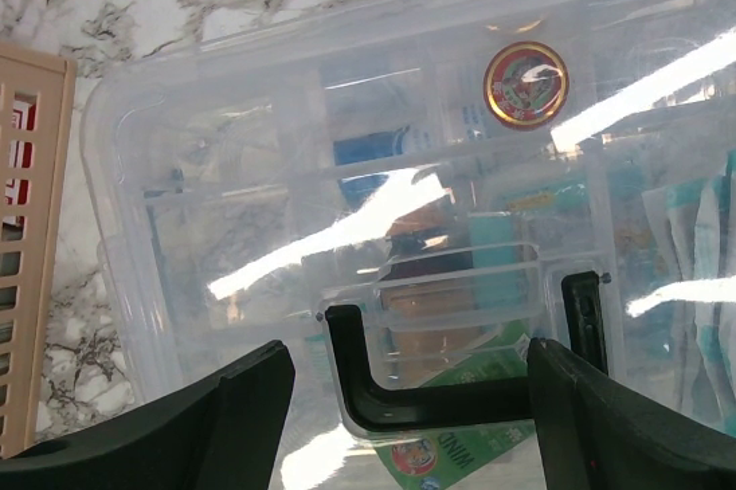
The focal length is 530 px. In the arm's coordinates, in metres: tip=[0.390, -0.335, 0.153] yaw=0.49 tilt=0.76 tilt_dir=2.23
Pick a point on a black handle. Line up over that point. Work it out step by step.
Black handle: pixel (443, 406)
Where the gripper would land: (414, 343)
Offset right in the picture ≈ 0.008 m
Offset up in the picture ≈ -0.019 m
Picture right, in the arm's axes = (cos(yaw), sin(yaw)) = (cos(0.49), sin(0.49)) = (0.882, 0.471)
Picture up, in the arm's axes = (-sin(yaw), cos(yaw)) = (-0.471, 0.882)
Move = offset right * picture right + offset up * picture up = 0.008 * (0.882, 0.471) + (-0.019) * (-0.471, 0.882) = (0.016, -0.013) m
Goal = tip + move = (0.390, -0.335) + (0.016, -0.013) = (0.406, -0.348) m
Distance to move = sqrt(0.016^2 + (-0.013)^2) = 0.021 m
Lined up before moving (within 0.02 m)? 0.021 >= 0.02, so no
